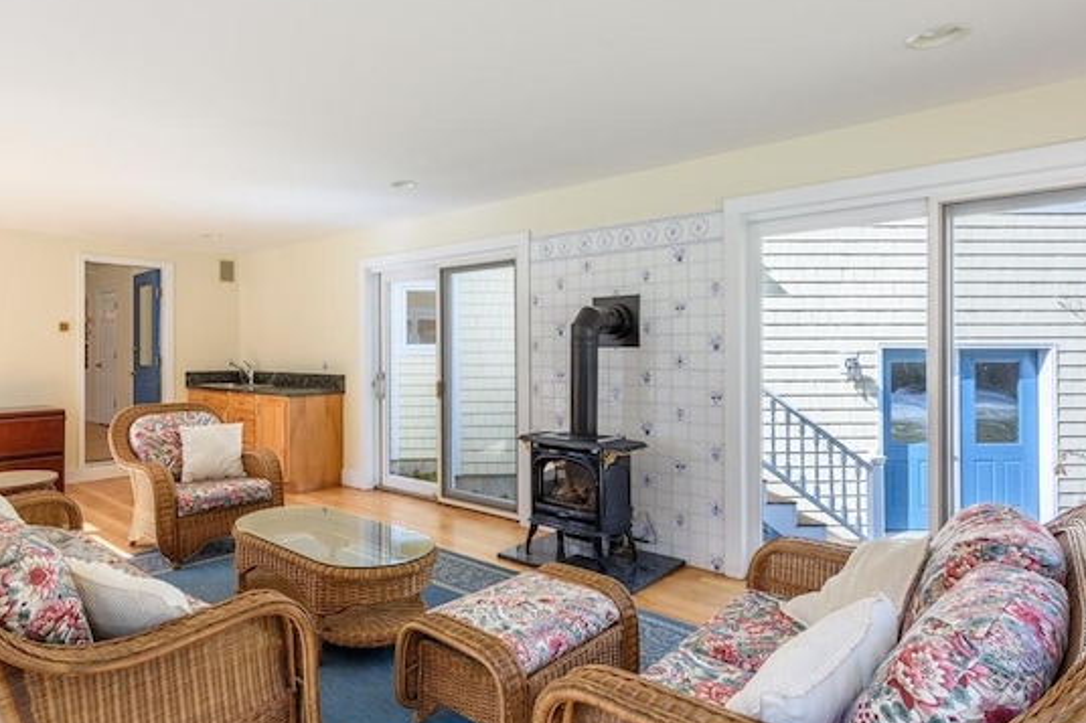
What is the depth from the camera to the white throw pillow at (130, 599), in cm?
160.5
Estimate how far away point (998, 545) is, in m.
1.479
